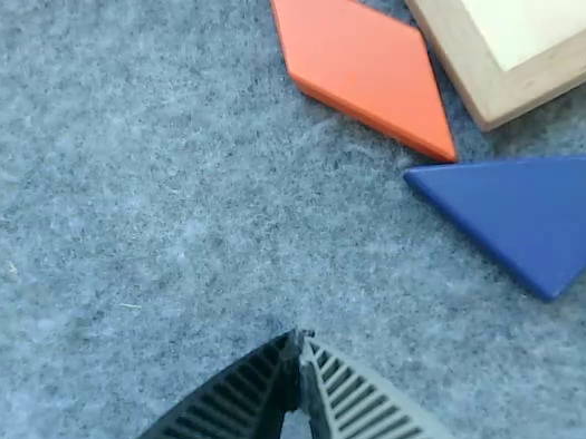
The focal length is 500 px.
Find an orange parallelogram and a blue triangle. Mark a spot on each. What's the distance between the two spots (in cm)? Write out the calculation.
Orange parallelogram: pixel (359, 67), depth: about 13.0 cm
Blue triangle: pixel (555, 213), depth: about 12.0 cm
Difference in the image plane: about 6.0 cm
Depth difference = 13.0 - 12.0 = 1.0 cm
Straight-line distance = sqrt(difference in the image plane^2 + depth difference^2) = sqrt(6.0^2 + 1.0^2) = 6.1 cm
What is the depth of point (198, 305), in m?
0.143
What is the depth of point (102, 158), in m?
0.151
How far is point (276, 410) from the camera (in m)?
0.111
